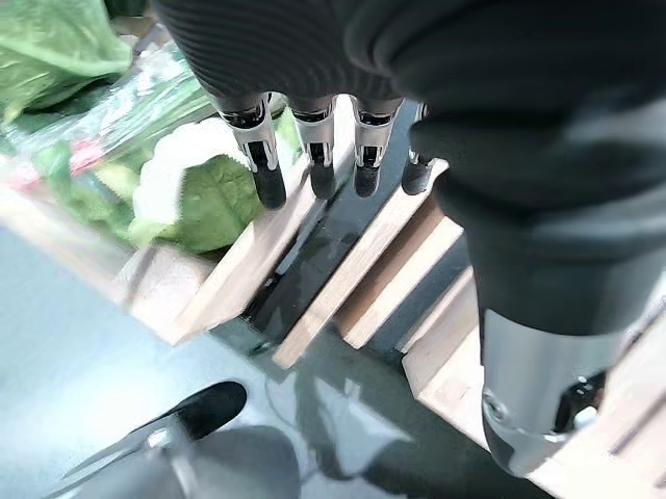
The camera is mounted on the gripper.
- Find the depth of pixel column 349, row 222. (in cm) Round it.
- 26 centimetres
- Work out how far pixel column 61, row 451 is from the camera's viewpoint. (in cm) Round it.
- 54 centimetres
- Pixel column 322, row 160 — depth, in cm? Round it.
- 17 centimetres
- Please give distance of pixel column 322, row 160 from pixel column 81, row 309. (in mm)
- 633 millimetres
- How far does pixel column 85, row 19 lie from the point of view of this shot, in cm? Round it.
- 21 centimetres
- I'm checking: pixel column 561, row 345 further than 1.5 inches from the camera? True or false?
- true
